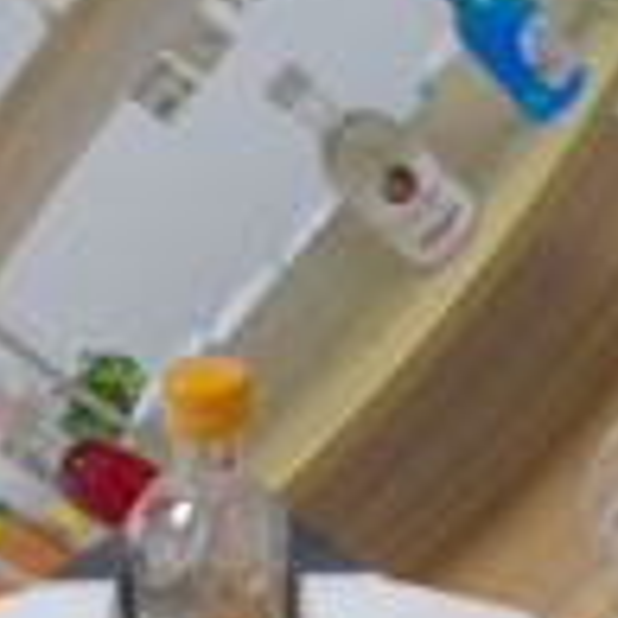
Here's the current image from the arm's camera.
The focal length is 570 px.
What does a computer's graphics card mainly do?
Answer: It processes and renders the images that are shown on the screen.
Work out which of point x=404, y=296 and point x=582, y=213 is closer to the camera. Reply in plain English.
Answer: When point x=404, y=296 and point x=582, y=213 are compared by distance to the camera, the closer is point x=404, y=296.
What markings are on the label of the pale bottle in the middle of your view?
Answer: It has a dark red round mark, some small dark lettering and a red stripe.
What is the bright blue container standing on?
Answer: A curved wooden shelf or counter
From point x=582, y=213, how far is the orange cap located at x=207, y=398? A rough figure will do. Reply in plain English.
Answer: The segment joining point x=582, y=213 and the orange cap located at x=207, y=398 has a length of 42cm.
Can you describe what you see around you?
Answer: I see a tilted, blurry view of several bottles, with a clear one close to me in the foreground. Two more, one pale and one bright blue, stand along a curved wooden shelf or counter. Off to the left there is a dark red object and some green leaves, with a pale wall behind.
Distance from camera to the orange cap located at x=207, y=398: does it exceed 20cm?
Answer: nope
